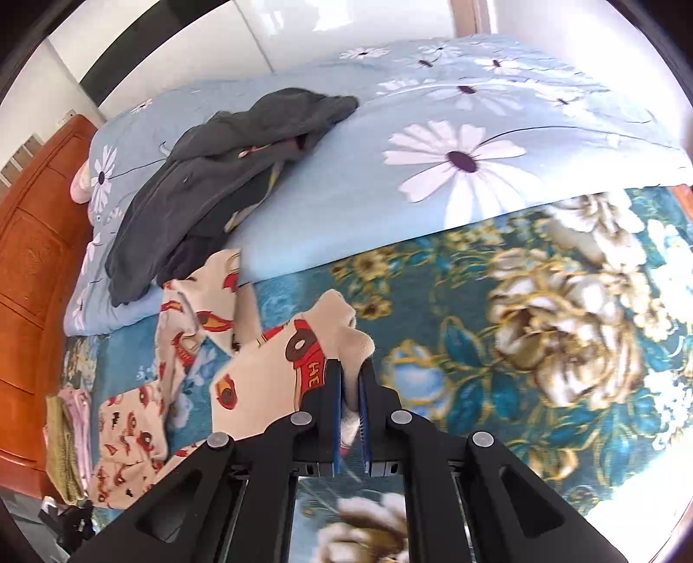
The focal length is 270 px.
Query: Could you estimate how far point <357, 510> is from the camera, in cm?
Result: ~20.7 centimetres.
Query: Does point <392, 93> fall at a range of less than 100 centimetres from the camera? Answer yes or no.
Result: Yes.
Query: Between point <299, 444> and point <406, 266>, what's closest to the camera?
Result: Point <299, 444>.
Query: Determine the distance from point <214, 164> to point <267, 237>. I need it in cm.
Result: ~15.1 centimetres.
Query: Which one is farther, camera-wise: point <267, 237> or point <491, 347>?
Result: Point <267, 237>.
Query: i need the depth for point <214, 164>
I need it in cm.
Result: ~32.9 centimetres.
